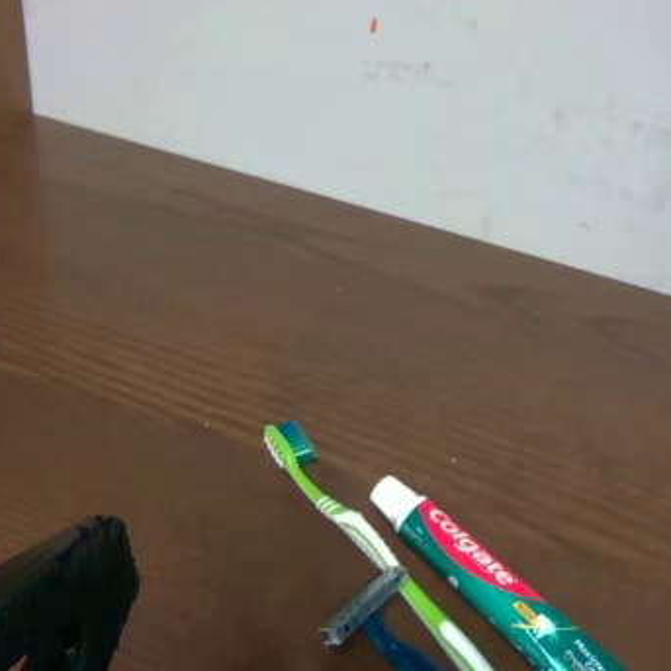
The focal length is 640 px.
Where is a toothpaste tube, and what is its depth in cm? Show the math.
Position in the image: (439, 536)
Edge pixels: (476, 606), (507, 569)
Size in pixels = sqrt((507 - 476)**2 + (606 - 569)**2) = 48 px
Physical size ~ 2.1 cm
Distance = focal length * physical size / size in pixels = 640 * 2.1 / 48 = 28.0 cm
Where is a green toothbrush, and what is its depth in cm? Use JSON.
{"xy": [286, 439], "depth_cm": 33.0}
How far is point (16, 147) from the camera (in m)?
0.596
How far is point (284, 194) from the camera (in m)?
0.626
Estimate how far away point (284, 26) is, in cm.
57.1
